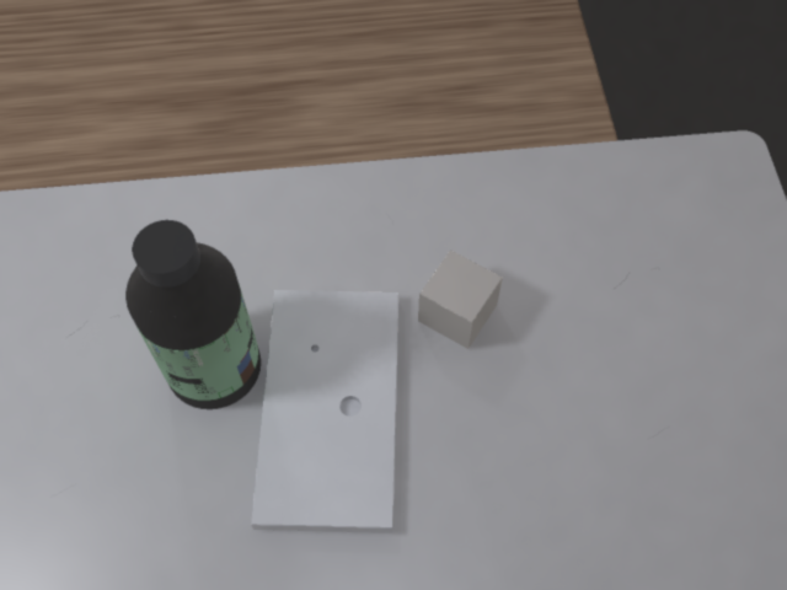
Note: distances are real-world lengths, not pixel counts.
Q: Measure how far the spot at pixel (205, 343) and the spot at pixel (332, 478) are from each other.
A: about 11 centimetres
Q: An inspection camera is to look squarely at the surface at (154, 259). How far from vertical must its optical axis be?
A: about 0°
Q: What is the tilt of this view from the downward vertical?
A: about 29°
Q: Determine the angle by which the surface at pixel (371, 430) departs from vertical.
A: about 90°
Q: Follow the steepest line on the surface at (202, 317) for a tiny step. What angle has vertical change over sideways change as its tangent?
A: about 60°
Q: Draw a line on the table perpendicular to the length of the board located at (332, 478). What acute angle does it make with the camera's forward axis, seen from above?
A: about 89°
